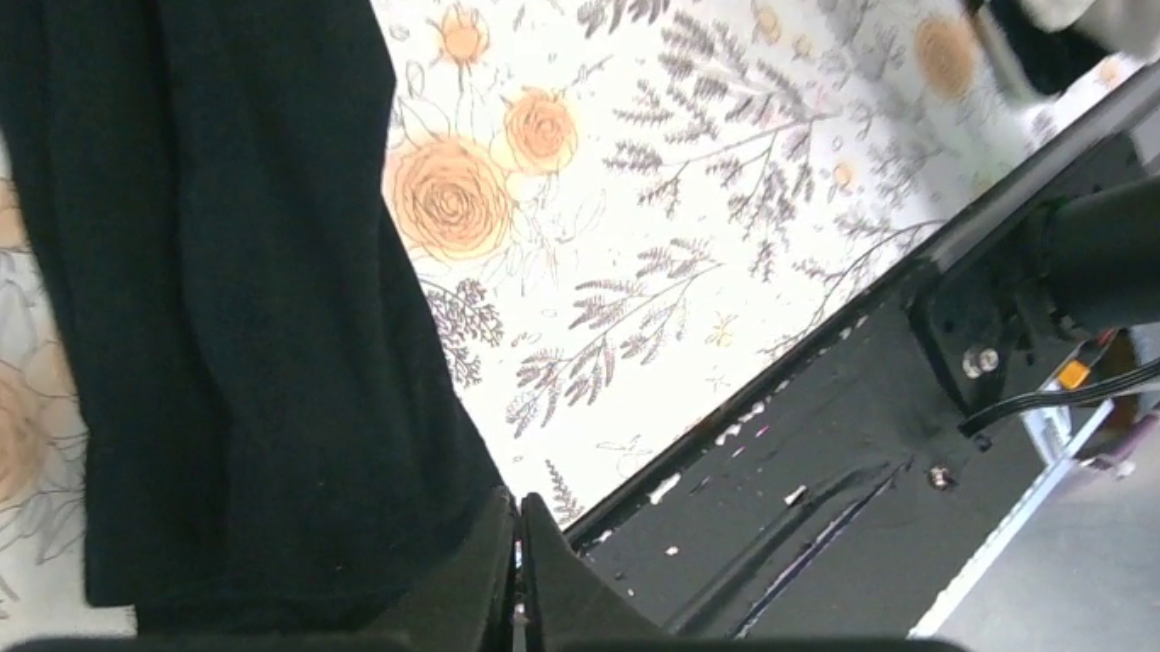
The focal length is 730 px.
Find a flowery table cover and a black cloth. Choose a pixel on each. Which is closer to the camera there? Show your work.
Flowery table cover: at (675, 162), depth: about 26.8 cm
Black cloth: at (296, 474), depth: about 19.8 cm
Comparison: 19.8 < 26.8
Closer: black cloth
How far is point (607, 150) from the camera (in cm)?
25.5
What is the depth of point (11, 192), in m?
0.180
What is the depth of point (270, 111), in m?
0.202
